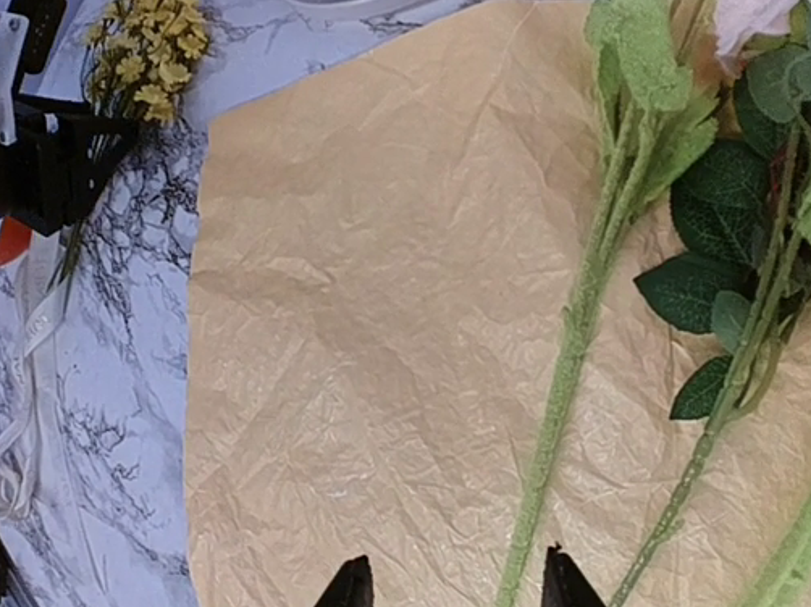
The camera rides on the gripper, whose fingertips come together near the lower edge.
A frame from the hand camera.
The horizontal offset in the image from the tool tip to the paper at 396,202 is 2.5 centimetres to the left.
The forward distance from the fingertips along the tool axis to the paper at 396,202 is 18.8 centimetres.
